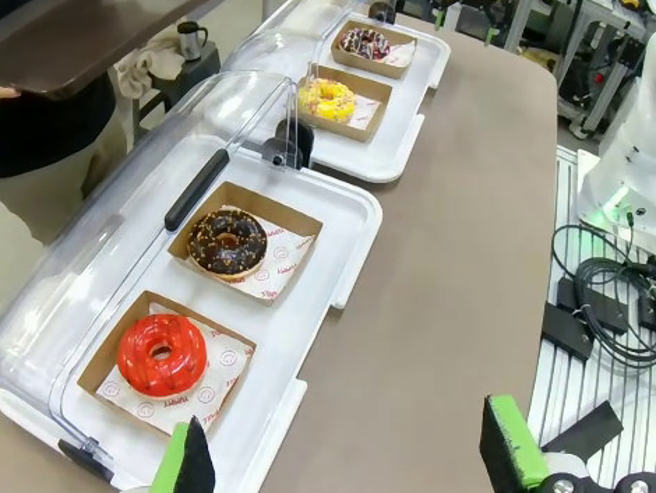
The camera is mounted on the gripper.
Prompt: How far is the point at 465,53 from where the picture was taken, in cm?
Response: 98.4

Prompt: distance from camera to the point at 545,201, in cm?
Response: 74.6

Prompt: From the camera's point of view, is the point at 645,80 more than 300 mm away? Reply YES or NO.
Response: YES

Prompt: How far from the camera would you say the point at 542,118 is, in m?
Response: 0.888

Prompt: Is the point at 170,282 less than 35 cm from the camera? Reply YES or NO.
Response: NO

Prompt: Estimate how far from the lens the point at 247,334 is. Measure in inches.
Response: 21.2

